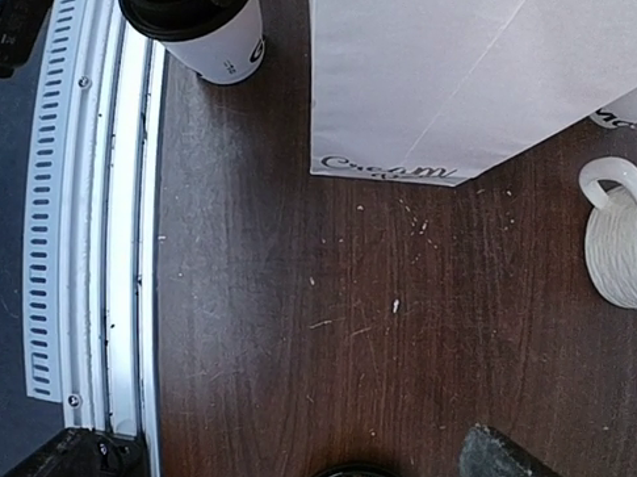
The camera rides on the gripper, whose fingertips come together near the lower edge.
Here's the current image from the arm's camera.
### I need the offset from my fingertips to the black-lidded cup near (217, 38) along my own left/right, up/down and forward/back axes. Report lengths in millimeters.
35 left; 89 up; 206 forward

